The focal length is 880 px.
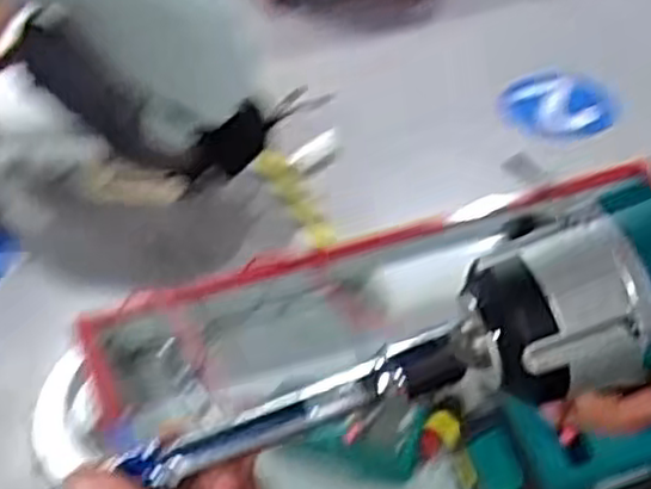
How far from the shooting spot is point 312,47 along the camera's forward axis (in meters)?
2.244

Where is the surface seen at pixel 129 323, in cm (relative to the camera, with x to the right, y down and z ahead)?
(-18.4, 7.5, 81.6)

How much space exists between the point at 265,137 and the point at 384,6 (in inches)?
26.16

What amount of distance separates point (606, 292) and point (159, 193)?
164.8 cm

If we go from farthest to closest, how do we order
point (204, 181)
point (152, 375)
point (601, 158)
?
point (601, 158) > point (204, 181) > point (152, 375)

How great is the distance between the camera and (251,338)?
32.61 inches

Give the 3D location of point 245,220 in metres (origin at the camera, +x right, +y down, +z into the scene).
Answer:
(-0.176, -0.051, 1.937)

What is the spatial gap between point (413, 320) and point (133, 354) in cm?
26.6

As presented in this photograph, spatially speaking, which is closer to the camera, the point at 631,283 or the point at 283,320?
the point at 631,283

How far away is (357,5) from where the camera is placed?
2296mm

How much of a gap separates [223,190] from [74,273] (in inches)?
14.62

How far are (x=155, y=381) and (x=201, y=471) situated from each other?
0.536m

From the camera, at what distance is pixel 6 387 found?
5.601ft

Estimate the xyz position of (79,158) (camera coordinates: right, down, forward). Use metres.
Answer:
(-0.625, -0.217, 2.246)

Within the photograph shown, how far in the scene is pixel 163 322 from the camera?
0.819 metres

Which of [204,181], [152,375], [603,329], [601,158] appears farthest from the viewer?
[601,158]

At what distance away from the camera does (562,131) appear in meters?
2.010

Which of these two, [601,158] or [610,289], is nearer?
[610,289]

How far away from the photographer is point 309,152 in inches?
75.11

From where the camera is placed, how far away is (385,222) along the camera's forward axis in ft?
6.774

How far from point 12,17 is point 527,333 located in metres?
1.666

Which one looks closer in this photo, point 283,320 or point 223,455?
point 223,455

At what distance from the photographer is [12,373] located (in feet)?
5.648
